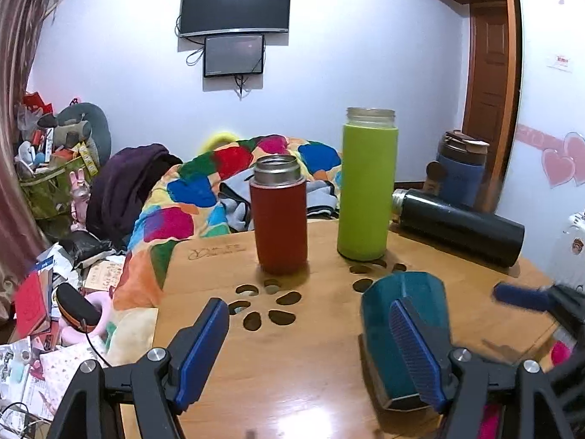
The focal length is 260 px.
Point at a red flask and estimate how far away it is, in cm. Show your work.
Pixel: (280, 213)
Opposite edges: (252, 215), (305, 214)
Apparent size = sqrt((305 - 252)^2 + (215 - 214)^2) = 53 px
Real size ≈ 5.7 cm
Distance from the camera = focal length * real size / apparent size = 260 * 5.7 / 53 = 28.0 cm
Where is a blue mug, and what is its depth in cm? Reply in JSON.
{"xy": [459, 170], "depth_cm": 34.0}
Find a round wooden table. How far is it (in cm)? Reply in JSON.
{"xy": [301, 366], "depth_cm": 19.6}
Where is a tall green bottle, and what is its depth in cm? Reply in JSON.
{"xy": [365, 184], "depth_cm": 27.9}
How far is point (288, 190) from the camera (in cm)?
25.5
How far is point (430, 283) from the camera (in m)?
0.176
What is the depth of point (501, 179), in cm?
127.4
